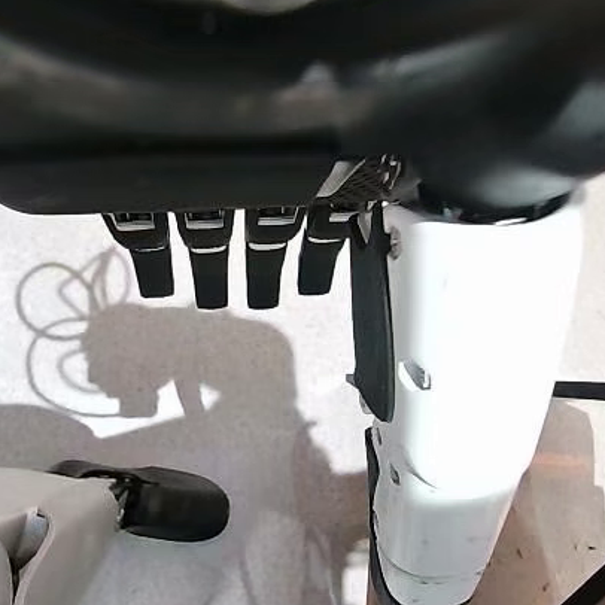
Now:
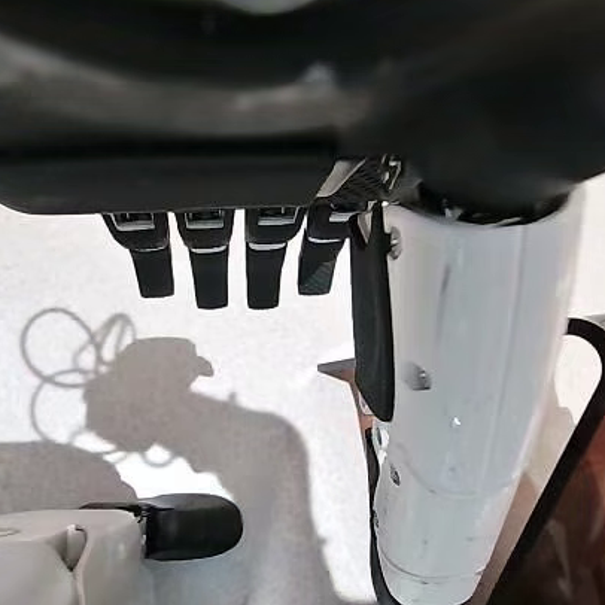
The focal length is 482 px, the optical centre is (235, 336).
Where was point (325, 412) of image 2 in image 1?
[343, 425]
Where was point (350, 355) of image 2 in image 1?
hidden
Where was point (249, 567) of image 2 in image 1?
[222, 564]
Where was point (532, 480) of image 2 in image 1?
[544, 556]
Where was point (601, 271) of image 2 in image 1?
out of view
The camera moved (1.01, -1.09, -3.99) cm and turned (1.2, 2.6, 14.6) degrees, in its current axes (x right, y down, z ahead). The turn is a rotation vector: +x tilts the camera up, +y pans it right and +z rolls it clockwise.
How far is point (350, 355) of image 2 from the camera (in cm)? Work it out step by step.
Match in image 1: hidden, so can't triangulate
Depth by eye ≈ 60.7 cm
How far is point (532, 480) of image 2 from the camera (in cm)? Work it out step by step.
Match in image 1: (544, 556)
Lens distortion: small
Corrected for the turn = (544, 556) rotated by (-1.2, -2.6, -14.6) degrees = (562, 481)
Disparity in x = 562 − 532 = 30 px
Pixels from centre = 562 − 235 = 327 px
Depth = (focal length × move right − pixels from centre × move ahead) / disparity = (482 × 1.01 − 327 × (-3.99)) / 30 = (486.82 − (-1304.73)) / 30 = 1791.55 / 30 = 59.7 cm
